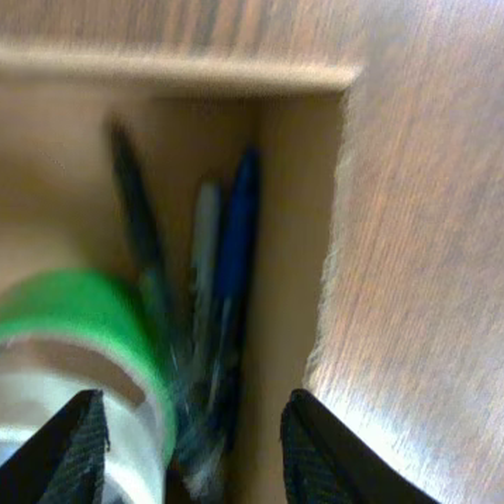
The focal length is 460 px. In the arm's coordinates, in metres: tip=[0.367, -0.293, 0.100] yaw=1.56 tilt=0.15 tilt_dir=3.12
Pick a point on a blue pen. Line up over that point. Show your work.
Blue pen: at (240, 223)
Where the gripper would land: (201, 259)
Gap right in the picture ≈ 0.016 m
Gap up in the picture ≈ 0.016 m
Picture right, in the arm's axes = (cos(yaw), sin(yaw)) = (cos(1.56), sin(1.56)) = (0.011, 1.000)
Picture up, in the arm's axes = (-sin(yaw), cos(yaw)) = (-1.000, 0.011)
Move = gap right × picture right + gap up × picture up = 0.016 × (0.011, 1.000) + 0.016 × (-1.000, 0.011) = (-0.016, 0.016) m
Goal = tip + move = (0.367, -0.293) + (-0.016, 0.016) = (0.351, -0.277) m
Length of the move = √((-0.016)² + 0.016²) = 0.023 m
Lined up already (within 0.02 m)? 0.023 ≥ 0.02, so no
